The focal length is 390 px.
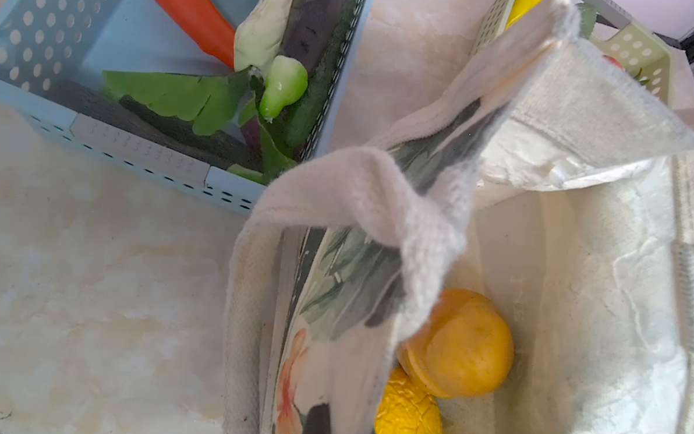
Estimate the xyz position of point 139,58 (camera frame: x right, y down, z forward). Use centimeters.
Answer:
(-17.6, -12.6, 32.0)

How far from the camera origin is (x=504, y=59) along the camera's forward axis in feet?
0.315

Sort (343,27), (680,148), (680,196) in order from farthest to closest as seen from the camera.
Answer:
(343,27) → (680,196) → (680,148)

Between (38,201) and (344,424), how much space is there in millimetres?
300

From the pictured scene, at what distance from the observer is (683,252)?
0.543 ft

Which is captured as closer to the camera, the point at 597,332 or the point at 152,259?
the point at 597,332

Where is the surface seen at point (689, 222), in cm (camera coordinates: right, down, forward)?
(13.7, 0.2, 16.2)

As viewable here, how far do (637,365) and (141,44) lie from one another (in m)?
0.389

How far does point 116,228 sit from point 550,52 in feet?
0.968

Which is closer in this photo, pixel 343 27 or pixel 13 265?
pixel 13 265

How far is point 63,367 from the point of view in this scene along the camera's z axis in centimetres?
25.1

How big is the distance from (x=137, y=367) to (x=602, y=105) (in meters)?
0.294

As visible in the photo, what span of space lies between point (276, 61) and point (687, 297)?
247 mm

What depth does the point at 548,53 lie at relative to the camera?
8.8 centimetres

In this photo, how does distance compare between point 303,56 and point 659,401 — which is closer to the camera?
point 659,401

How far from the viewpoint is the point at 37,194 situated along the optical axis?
0.890 feet

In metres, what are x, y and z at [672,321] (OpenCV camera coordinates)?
(0.134, 0.040, 0.168)

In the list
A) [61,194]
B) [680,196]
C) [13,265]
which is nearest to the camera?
[680,196]

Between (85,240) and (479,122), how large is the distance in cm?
29.0

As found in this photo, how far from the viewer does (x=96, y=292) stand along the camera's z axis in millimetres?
269

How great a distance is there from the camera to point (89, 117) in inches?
9.20

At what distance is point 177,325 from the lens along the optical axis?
0.923 feet

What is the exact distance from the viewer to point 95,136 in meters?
0.219
